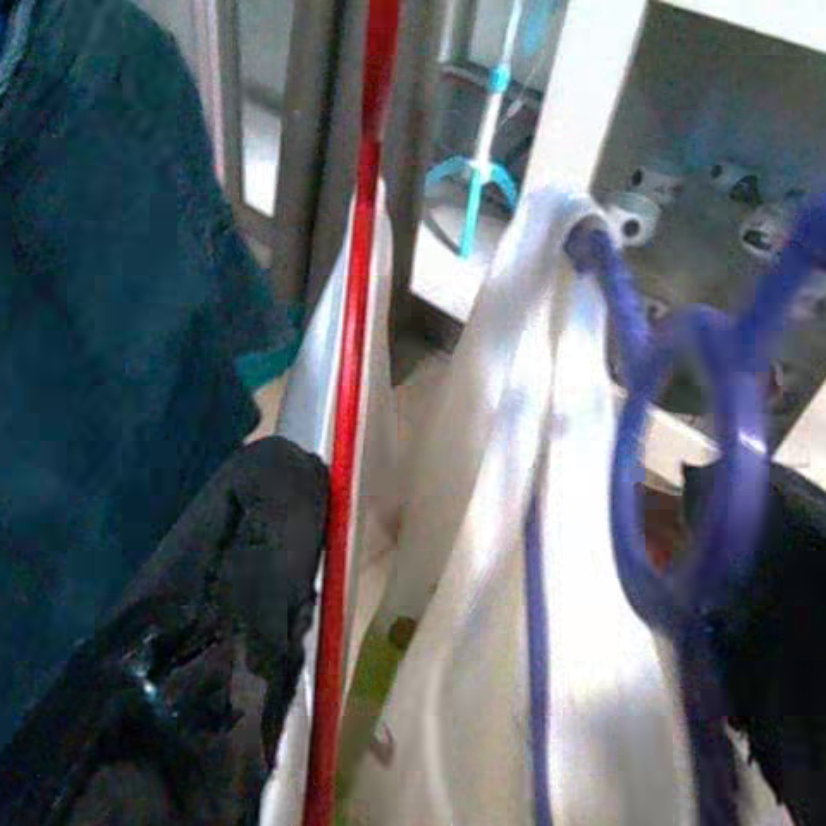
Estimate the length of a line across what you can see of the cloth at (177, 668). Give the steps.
Real size ≈ 1.9 cm
Endpoints: (113, 620), (275, 742)
Size in pixels = √((275 - 113)² + (742 - 620)²) = 203 px
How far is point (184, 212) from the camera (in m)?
0.362
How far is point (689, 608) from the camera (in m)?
0.083
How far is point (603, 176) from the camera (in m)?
0.626
